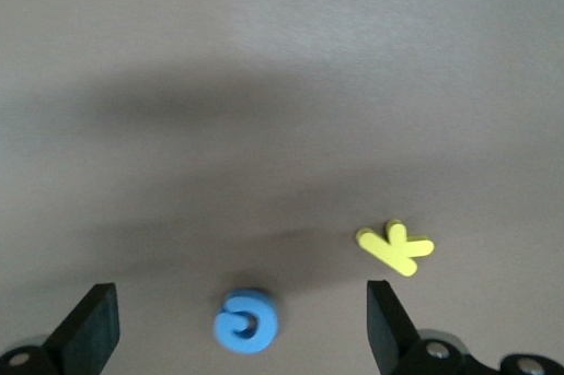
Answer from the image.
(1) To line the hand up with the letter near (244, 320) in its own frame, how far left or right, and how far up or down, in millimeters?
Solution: left by 2 millimeters and down by 42 millimeters
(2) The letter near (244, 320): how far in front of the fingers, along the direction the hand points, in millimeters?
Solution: roughly 48 millimeters
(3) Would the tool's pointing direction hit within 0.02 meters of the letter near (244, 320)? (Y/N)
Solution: N
